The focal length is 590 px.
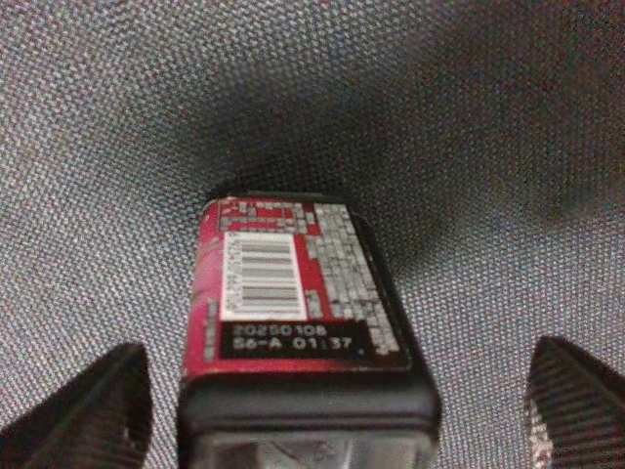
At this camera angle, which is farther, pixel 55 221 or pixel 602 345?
pixel 602 345

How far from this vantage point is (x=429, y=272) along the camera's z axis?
17.7 centimetres

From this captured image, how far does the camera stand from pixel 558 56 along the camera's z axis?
15.0 cm

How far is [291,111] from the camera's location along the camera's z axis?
0.489 feet

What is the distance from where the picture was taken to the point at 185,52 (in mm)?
139

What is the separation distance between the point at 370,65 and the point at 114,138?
6.5 cm

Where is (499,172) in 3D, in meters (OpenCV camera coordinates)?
(0.050, -0.018, 0.164)

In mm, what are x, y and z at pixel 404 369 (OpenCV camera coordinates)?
(14, 22, 97)

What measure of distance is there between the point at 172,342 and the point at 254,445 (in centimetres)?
9.3

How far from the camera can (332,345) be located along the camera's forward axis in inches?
3.97

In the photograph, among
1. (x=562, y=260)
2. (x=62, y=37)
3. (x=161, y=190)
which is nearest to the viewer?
(x=62, y=37)

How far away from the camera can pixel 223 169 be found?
6.07 inches

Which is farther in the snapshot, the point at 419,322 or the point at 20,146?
the point at 419,322

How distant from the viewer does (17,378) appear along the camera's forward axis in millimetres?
177

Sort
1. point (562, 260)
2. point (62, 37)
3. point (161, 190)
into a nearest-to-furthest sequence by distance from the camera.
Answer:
point (62, 37), point (161, 190), point (562, 260)

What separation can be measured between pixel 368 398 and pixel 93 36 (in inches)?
3.98

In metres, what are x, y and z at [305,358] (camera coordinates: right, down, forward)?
(-0.002, 0.020, 0.097)

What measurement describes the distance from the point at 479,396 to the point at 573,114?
98mm

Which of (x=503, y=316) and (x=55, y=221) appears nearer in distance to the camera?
(x=55, y=221)

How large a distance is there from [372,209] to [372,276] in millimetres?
46

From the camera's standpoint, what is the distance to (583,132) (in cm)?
16.1

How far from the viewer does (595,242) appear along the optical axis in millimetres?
179

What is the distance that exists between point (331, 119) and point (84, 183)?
6.5 centimetres
